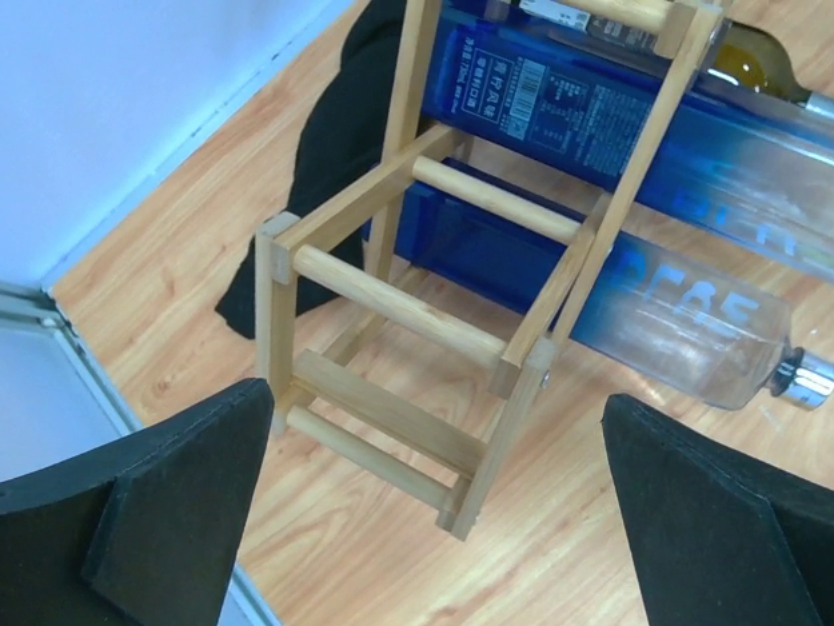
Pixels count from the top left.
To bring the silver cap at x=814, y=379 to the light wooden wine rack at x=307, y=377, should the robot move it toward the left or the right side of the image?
Left.
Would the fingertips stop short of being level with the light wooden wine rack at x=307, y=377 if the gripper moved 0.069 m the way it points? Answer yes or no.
Yes.
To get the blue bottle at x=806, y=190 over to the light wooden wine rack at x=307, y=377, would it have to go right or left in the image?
Left.
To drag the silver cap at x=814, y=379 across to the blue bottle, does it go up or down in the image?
Up.
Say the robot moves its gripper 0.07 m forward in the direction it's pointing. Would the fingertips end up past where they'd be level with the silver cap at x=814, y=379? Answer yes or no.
No.
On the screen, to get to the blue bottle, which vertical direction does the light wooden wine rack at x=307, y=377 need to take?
Up.
